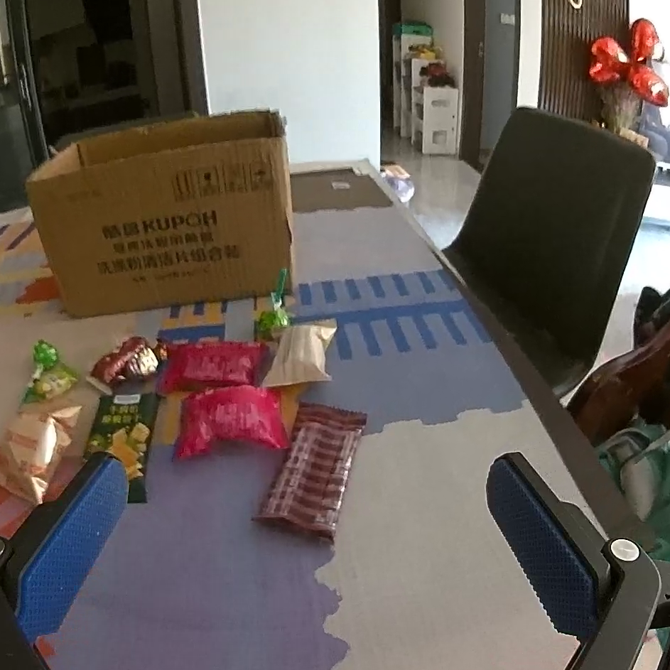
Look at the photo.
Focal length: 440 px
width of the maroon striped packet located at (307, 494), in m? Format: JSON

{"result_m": 0.038}

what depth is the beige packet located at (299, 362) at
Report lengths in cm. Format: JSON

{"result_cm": 29.6}

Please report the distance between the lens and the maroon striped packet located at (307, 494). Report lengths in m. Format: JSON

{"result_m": 0.229}

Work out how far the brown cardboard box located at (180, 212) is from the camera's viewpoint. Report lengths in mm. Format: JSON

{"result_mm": 341}

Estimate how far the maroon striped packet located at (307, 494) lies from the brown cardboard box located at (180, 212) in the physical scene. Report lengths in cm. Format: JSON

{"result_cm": 24.0}

